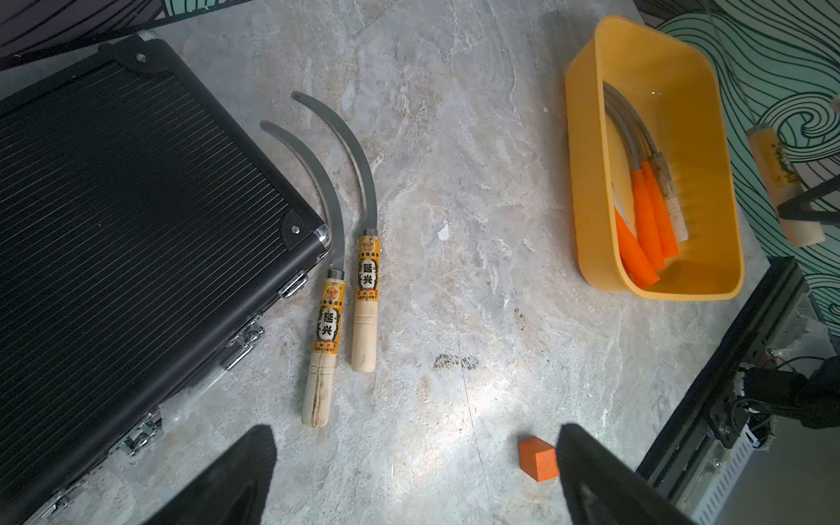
how far do the fingers have to go forward to get to the black ribbed latched case located at <159, 234>
About 5.4 inches
So is the small orange cube located at <538, 458> left of the fingers, or right of them?
Right
What's the distance from my viewpoint to the small orange cube located at <538, 458>?
About 12.9 inches
From the wrist camera, does the black ribbed latched case located at <159, 234> show up left or right of the gripper?
Left
Which vertical way does the arm shift, in its camera's picture, to aim straight at the small orange cube located at <538, 458>?
Down
